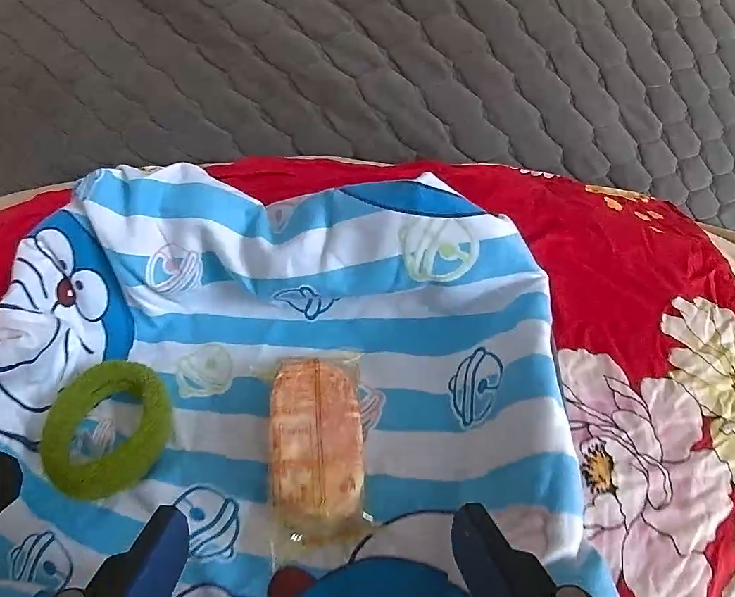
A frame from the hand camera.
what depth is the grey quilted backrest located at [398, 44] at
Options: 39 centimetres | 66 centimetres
39 centimetres
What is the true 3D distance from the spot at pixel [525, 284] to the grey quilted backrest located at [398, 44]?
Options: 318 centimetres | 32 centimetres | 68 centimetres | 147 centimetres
32 centimetres
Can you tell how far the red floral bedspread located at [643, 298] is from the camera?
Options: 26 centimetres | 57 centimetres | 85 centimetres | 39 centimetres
26 centimetres
